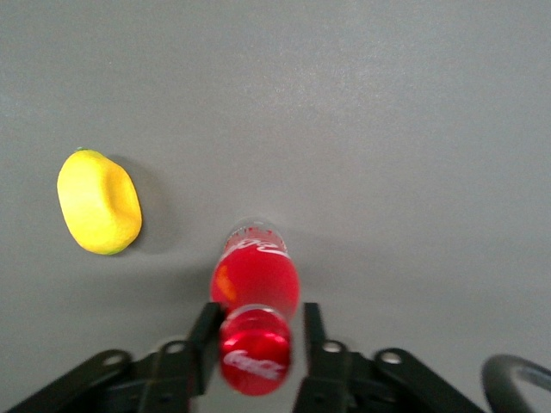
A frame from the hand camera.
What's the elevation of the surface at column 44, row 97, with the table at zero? 0.0 cm
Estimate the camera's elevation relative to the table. 29.3 cm
